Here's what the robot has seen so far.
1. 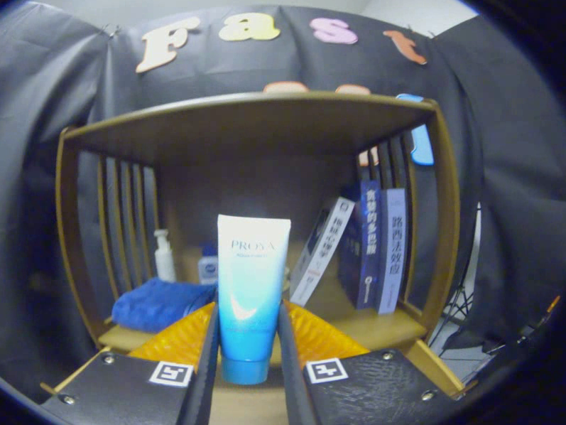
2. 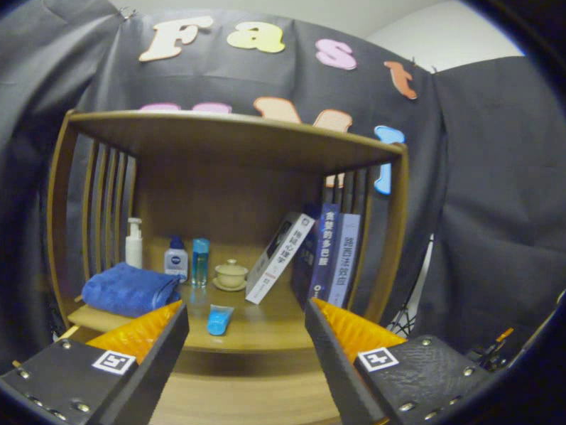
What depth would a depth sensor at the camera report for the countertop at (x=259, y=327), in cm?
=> It's about 38.2 centimetres away.
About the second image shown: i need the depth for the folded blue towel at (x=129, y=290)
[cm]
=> Somewhere near 32.2 centimetres.
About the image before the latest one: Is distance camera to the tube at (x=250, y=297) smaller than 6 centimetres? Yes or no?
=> no
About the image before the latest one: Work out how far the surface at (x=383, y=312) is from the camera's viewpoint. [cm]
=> Around 36.0 centimetres.
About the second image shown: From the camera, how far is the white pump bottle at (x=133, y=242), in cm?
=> I'd say 46.1 centimetres.
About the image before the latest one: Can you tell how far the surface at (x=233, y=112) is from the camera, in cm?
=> 28.0 centimetres or so.
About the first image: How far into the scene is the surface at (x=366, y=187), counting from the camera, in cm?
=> Roughly 38.3 centimetres.
